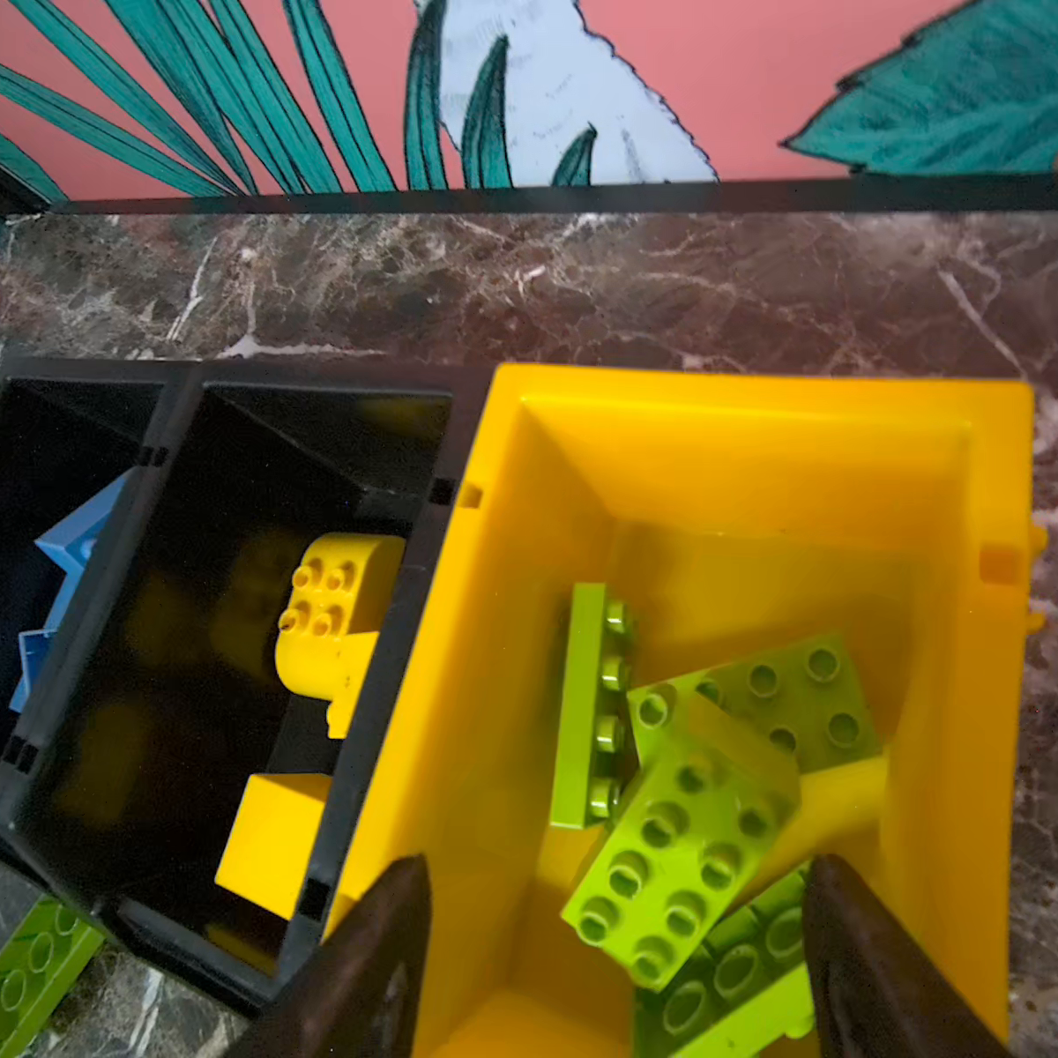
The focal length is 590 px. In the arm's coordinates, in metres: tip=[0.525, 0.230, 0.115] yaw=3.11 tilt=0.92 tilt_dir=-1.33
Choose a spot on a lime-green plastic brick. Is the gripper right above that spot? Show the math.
Lime-green plastic brick: at (709, 802)
Where the gripper would land: (676, 866)
Error right in the picture ≈ 0.009 m
Error up in the picture ≈ 0.012 m
Picture right, in the arm's axes = (cos(yaw), sin(yaw)) = (cos(3.11), sin(3.11)) = (-1.000, 0.032)
Picture up, in the arm's axes = (-sin(yaw), cos(yaw)) = (-0.032, -1.000)
Move = error right × picture right + error up × picture up = 0.009 × (-1.000, 0.032) + 0.012 × (-0.032, -1.000) = (-0.009, -0.012) m
Target = tip + move = (0.525, 0.230) + (-0.009, -0.012) = (0.516, 0.218) m
Length of the move = √((-0.009)² + (-0.012)²) = 0.015 m
Lined up (within 0.02 m)? 0.015 < 0.02, so yes
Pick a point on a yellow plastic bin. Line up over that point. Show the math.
Yellow plastic bin: at (773, 509)
Where the gripper would land: (676, 866)
Error right in the picture ≈ 0.030 m
Error up in the picture ≈ 0.084 m
Picture right, in the arm's axes = (cos(yaw), sin(yaw)) = (cos(3.11), sin(3.11)) = (-1.000, 0.032)
Picture up, in the arm's axes = (-sin(yaw), cos(yaw)) = (-0.032, -1.000)
Move = error right × picture right + error up × picture up = 0.030 × (-1.000, 0.032) + 0.084 × (-0.032, -1.000) = (-0.033, -0.083) m
Target = tip + move = (0.525, 0.230) + (-0.033, -0.083) = (0.492, 0.147) m
Length of the move = √((-0.033)² + (-0.083)²) = 0.089 m
Lined up to begin with (within 0.02 m)? 0.089 ≥ 0.02, so no
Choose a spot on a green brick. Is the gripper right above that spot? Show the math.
Green brick: at (791, 689)
Where the gripper would land: (676, 866)
Error right in the picture ≈ 0.029 m
Error up in the picture ≈ 0.039 m
Picture right, in the arm's axes = (cos(yaw), sin(yaw)) = (cos(3.11), sin(3.11)) = (-1.000, 0.032)
Picture up, in the arm's axes = (-sin(yaw), cos(yaw)) = (-0.032, -1.000)
Move = error right × picture right + error up × picture up = 0.029 × (-1.000, 0.032) + 0.039 × (-0.032, -1.000) = (-0.030, -0.038) m
Target = tip + move = (0.525, 0.230) + (-0.030, -0.038) = (0.495, 0.192) m
Length of the move = √((-0.030)² + (-0.038)²) = 0.048 m
Lined up (within 0.02 m)? 0.048 ≥ 0.02, so no
